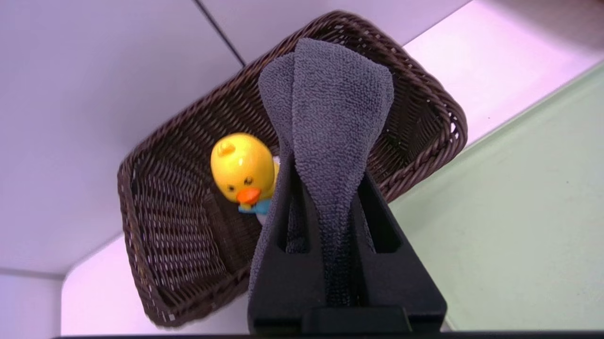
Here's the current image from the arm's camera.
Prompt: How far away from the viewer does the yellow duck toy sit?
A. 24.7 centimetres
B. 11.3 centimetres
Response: A. 24.7 centimetres

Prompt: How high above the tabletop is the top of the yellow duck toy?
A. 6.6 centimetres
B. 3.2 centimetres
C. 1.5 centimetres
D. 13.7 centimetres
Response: D. 13.7 centimetres

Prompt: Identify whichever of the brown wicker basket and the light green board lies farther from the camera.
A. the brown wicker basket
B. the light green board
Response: A. the brown wicker basket

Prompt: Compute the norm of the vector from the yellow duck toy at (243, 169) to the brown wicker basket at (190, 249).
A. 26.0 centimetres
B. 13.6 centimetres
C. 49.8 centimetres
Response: B. 13.6 centimetres

